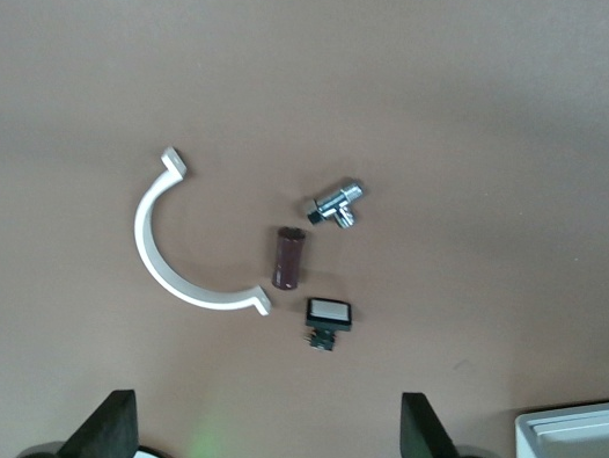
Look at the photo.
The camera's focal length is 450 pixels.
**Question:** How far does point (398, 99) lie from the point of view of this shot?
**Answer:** 16.2in

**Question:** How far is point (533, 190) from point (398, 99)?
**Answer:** 6.4in

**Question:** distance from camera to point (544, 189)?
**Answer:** 17.4in

